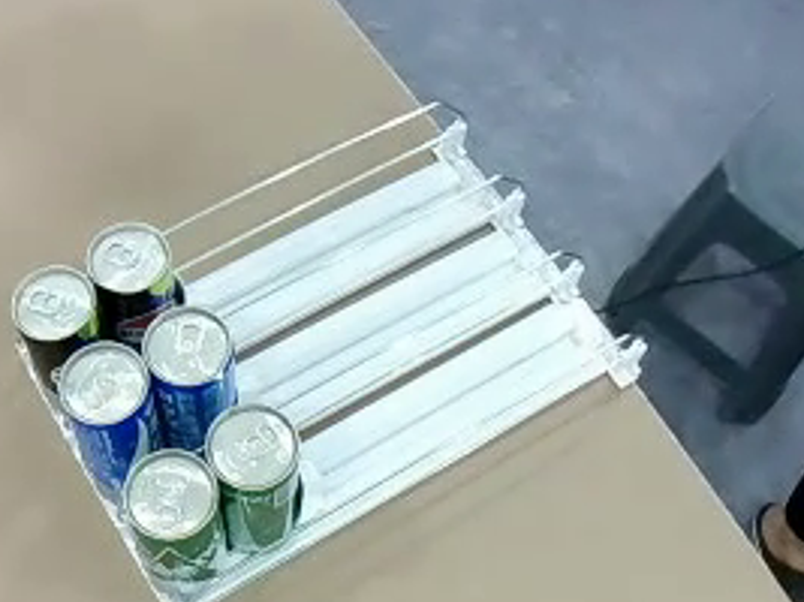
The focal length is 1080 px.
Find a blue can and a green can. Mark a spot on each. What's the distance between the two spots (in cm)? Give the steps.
Blue can: pixel (185, 347), depth ≈ 60.9 cm
Green can: pixel (251, 437), depth ≈ 59.2 cm
Difference across the image ≈ 6.5 cm
Depth difference = 60.9 − 59.2 = 1.7 cm
Total distance = √(difference across the image² + depth difference²) = √(6.5² + 1.7²) = 6.7 cm
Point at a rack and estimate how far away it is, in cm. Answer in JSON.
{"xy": [405, 323], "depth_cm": 78.3}
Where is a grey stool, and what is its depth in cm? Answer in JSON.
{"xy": [793, 173], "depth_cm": 147.9}
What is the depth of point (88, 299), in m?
0.630
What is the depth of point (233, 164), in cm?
83.0
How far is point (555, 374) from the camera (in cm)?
77.7
